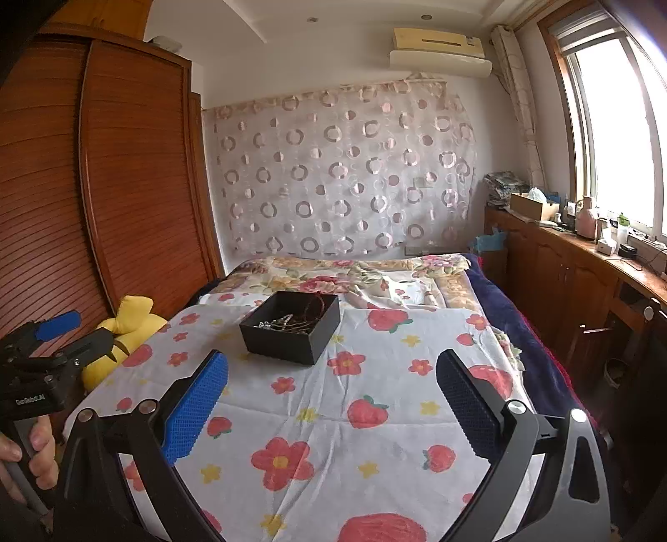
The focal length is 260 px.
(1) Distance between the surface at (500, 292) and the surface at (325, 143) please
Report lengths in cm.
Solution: Looks like 169.4 cm.
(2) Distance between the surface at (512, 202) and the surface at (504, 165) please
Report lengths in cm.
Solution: Looks like 54.8 cm.
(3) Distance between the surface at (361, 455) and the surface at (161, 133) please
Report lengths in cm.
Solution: Looks like 141.2 cm.
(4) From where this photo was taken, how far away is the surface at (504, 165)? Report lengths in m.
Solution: About 1.720 m from the camera.
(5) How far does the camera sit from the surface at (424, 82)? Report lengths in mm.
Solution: 1548 mm, roughly.
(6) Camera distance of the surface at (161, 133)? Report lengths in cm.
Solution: Somewhere near 88.6 cm.
